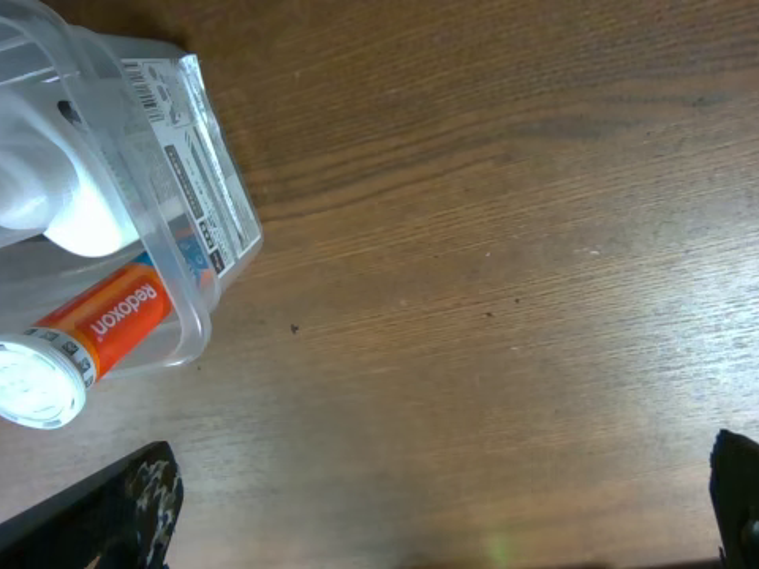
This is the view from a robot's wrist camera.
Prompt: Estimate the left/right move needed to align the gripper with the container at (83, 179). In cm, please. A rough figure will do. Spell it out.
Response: Left by twelve centimetres

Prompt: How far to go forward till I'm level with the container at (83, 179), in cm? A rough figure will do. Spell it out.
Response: Ten centimetres

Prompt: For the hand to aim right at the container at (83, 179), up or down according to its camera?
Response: Up

